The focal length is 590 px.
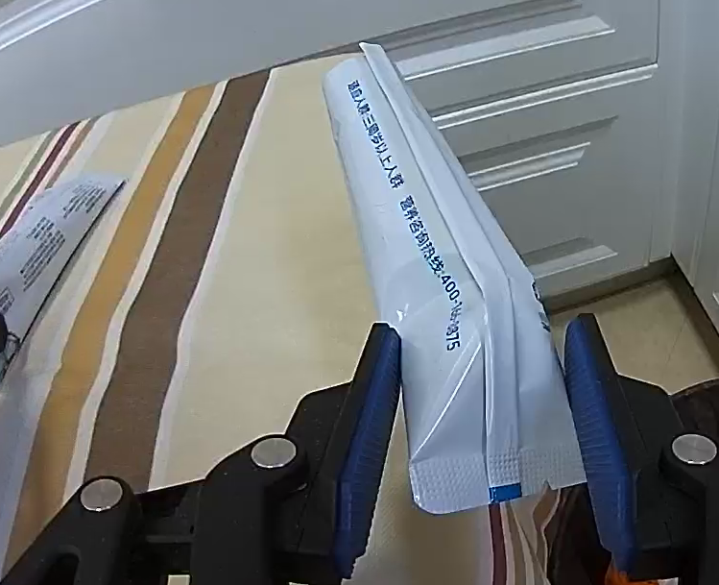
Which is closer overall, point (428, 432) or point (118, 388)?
point (428, 432)

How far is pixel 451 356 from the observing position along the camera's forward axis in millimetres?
111

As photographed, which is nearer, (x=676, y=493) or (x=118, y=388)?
(x=676, y=493)

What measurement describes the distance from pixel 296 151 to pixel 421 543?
0.609 feet

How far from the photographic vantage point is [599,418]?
0.087 meters

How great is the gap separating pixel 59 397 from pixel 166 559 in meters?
0.157

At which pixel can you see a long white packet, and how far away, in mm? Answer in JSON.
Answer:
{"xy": [439, 278], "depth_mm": 121}

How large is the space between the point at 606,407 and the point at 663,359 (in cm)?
75.2

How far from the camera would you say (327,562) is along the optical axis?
0.072 metres

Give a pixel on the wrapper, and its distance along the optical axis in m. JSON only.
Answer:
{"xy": [36, 244], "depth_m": 0.245}

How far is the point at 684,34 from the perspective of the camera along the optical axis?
1.558 ft

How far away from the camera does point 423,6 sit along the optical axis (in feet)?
1.493

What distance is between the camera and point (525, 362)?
10.8 cm

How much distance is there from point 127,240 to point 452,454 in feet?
0.675

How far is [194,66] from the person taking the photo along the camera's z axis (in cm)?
48.0

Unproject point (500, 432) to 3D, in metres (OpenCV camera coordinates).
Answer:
(0.025, 0.027, 0.106)

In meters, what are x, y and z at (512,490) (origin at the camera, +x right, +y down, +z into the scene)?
(0.028, 0.039, 0.107)

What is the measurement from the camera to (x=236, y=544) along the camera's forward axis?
0.226 ft

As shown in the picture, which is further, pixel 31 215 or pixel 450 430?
pixel 31 215
